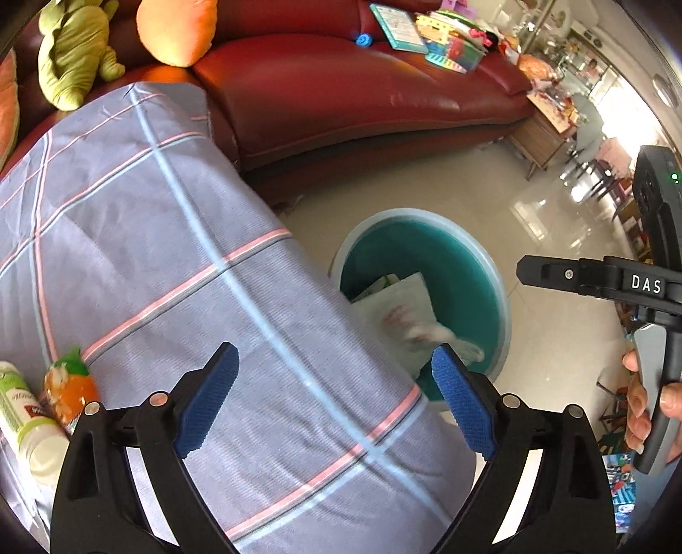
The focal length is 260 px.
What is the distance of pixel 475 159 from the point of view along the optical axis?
1205 mm

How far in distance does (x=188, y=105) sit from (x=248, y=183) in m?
0.223

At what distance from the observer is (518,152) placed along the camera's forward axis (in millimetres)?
1380

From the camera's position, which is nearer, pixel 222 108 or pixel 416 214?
pixel 416 214

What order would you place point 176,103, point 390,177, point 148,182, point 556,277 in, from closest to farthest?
point 556,277 → point 148,182 → point 176,103 → point 390,177

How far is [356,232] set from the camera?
10.62 inches

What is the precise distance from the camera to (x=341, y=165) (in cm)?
63.9

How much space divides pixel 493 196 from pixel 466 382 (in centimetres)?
134.4

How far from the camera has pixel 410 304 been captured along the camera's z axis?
344mm

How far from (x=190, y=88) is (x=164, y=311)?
405mm

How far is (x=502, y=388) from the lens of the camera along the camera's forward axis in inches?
26.84

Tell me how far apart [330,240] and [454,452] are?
0.674 metres

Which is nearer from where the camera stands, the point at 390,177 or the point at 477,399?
the point at 477,399

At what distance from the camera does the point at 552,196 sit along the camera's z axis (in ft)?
4.509

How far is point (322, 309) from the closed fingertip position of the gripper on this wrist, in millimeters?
40

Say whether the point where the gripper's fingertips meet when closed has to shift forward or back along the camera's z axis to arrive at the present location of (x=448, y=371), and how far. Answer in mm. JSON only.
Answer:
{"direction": "back", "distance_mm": 35}

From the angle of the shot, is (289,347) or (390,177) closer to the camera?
(289,347)

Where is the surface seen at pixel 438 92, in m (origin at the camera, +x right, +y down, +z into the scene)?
(0.320, -0.560, 0.603)

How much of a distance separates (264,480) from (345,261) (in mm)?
202

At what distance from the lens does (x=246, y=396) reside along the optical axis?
0.134 m

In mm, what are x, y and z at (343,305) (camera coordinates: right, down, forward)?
(7, 19, 175)

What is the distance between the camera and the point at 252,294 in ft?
0.527

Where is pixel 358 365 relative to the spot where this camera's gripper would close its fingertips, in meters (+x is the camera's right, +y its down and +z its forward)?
(0.016, 0.020, 0.026)

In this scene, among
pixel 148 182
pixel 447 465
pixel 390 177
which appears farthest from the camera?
pixel 390 177

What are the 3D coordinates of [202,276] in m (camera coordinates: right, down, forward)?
(-0.086, -0.001, 0.158)

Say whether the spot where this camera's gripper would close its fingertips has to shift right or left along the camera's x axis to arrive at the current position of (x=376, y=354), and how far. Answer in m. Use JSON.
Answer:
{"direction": "right", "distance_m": 0.028}

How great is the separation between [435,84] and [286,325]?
84.5 cm
